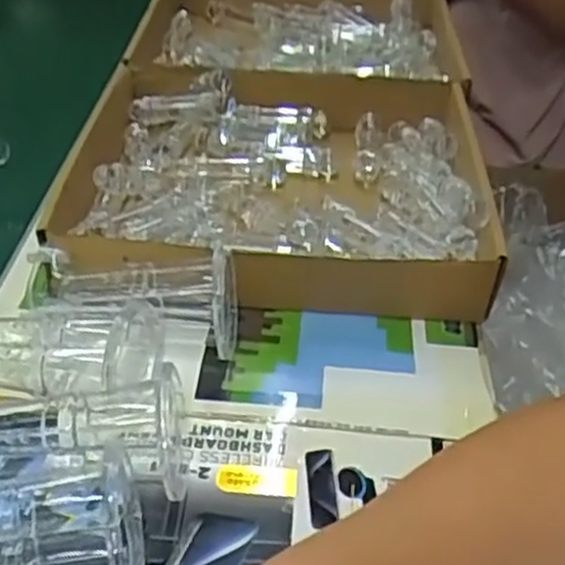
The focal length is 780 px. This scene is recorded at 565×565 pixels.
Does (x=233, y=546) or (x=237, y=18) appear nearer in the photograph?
(x=233, y=546)

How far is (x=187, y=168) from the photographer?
25.43 inches

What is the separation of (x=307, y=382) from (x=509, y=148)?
613mm

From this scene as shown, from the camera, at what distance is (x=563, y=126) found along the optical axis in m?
0.942

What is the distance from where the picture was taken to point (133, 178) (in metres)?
0.607

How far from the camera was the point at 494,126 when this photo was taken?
0.992 meters

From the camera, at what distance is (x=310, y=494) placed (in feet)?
1.378

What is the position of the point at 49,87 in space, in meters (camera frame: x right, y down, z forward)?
(-0.473, -0.395, 1.571)

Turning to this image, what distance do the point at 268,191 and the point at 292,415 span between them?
0.251 metres

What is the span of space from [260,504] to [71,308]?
0.581 ft

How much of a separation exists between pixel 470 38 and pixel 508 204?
0.218 metres

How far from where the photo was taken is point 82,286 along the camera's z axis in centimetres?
49.2

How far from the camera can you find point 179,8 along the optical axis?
92.8 cm

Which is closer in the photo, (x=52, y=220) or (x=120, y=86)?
(x=52, y=220)

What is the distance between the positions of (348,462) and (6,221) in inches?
14.43

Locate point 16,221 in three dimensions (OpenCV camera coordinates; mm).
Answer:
(-224, -51, 648)

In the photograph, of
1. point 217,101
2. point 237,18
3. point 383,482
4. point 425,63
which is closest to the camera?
point 383,482

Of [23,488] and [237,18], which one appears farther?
[237,18]

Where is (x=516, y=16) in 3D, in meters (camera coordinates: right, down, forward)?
(0.264, -0.301, 0.904)

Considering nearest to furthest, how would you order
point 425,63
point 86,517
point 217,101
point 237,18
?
1. point 86,517
2. point 217,101
3. point 425,63
4. point 237,18

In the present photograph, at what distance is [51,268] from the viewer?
1.634ft

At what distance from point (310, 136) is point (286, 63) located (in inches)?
4.28

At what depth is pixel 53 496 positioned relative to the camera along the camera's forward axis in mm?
384
